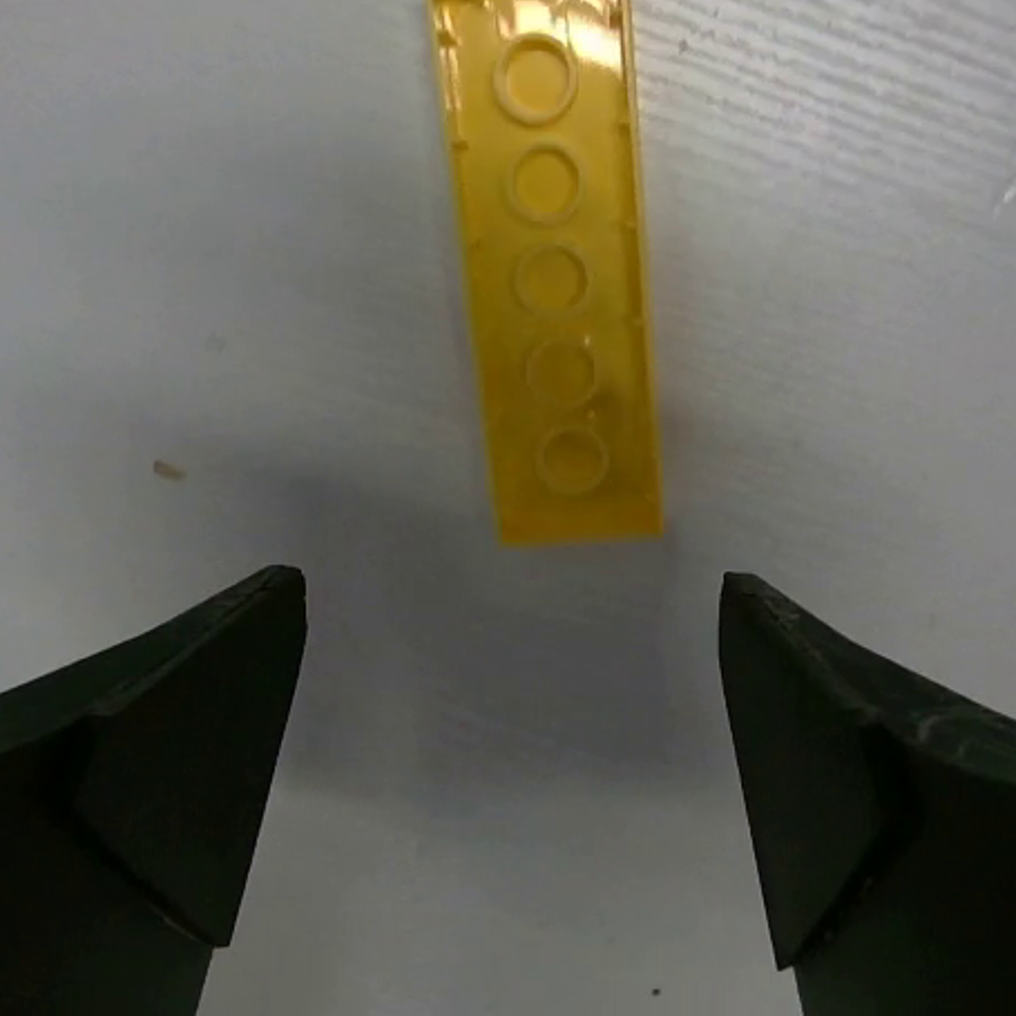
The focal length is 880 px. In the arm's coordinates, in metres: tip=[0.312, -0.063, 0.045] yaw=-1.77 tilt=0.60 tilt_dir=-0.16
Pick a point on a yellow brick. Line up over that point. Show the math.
Yellow brick: pixel (552, 280)
Going straight down, the gripper lands at: (514, 548)
Gap right in the picture ~ 0.007 m
Gap up in the picture ~ 0.049 m
Picture right, in the arm's axes = (cos(yaw), sin(yaw)) = (cos(-1.77), sin(-1.77)) = (-0.198, -0.980)
Picture up, in the arm's axes = (-sin(yaw), cos(yaw)) = (0.980, -0.198)
Move = gap right * picture right + gap up * picture up = 0.007 * (-0.198, -0.980) + 0.049 * (0.980, -0.198) = (0.047, -0.017) m
Goal = tip + move = (0.312, -0.063) + (0.047, -0.017) = (0.359, -0.080) m
Length of the move = sqrt(0.047**2 + (-0.017)**2) = 0.050 m
Already lined up (within 0.02 m)? 0.050 >= 0.02, so no
